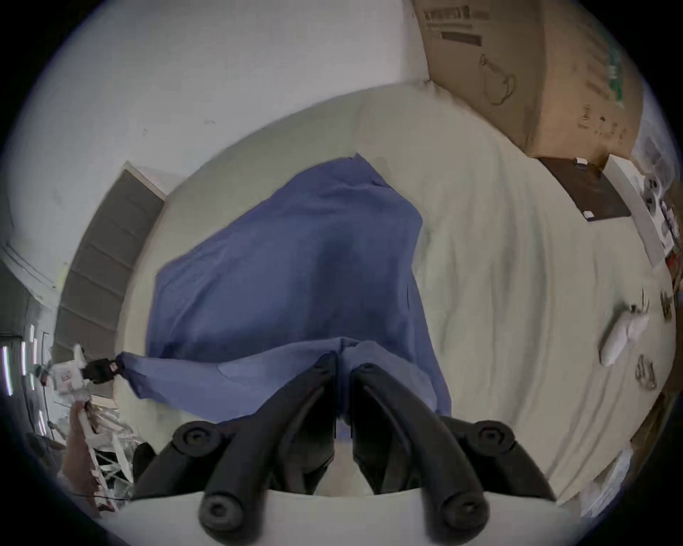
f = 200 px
I want the one farther from the camera, the point at (300, 239) or the point at (344, 264).
point at (300, 239)
I want the one farther from the camera, the point at (189, 133) or the point at (377, 188).
point at (189, 133)
I want the one farther from the camera, the point at (394, 401) or the point at (384, 161).
point at (384, 161)
is the point at (267, 227) closer than 20 centimeters to the camera
Reply YES or NO.
NO
Estimate the true distance between the point at (189, 133) and the point at (267, 227). I need it in cm. Digits only.
86.7
